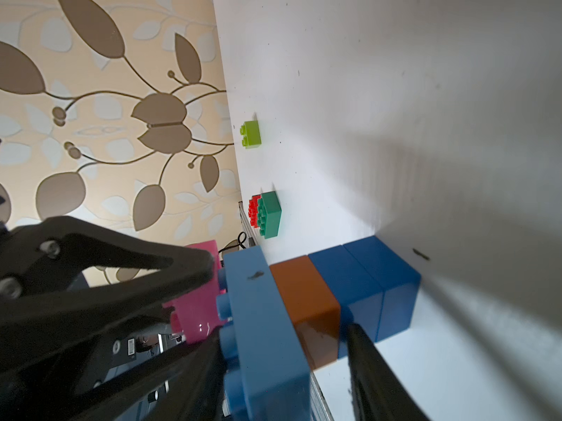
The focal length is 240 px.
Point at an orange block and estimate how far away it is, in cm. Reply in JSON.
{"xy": [313, 307], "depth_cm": 8.1}
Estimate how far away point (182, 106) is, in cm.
72.2
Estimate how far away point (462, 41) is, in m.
0.063
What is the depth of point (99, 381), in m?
0.116
